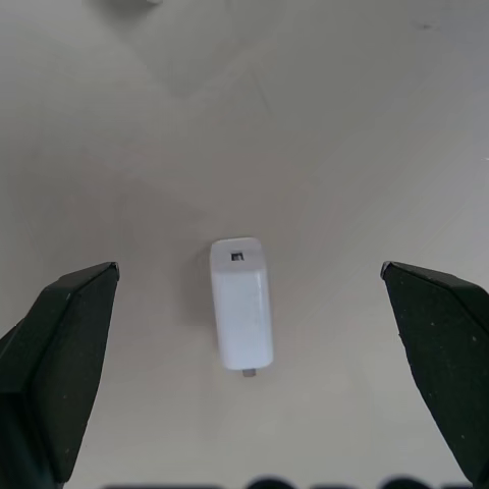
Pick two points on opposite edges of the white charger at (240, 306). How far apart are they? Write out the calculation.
True size ~ 2.2 cm
Opposite edges: (213, 309), (269, 303)
Size in pixels = sqrt((269 - 213)**2 + (309 - 303)**2) = 56 px
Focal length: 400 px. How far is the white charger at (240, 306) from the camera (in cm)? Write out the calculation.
Distance = focal length * true size / size in pixels = 400 * 2.2 / 56 = 15.7 cm
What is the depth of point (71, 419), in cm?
7.2
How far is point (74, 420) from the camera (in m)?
0.07
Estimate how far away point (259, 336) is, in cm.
16.2
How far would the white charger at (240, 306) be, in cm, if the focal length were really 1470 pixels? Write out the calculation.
Distance = focal length * true size / size in pixels = 1470 * 2.2 / 56 = 57.8 cm
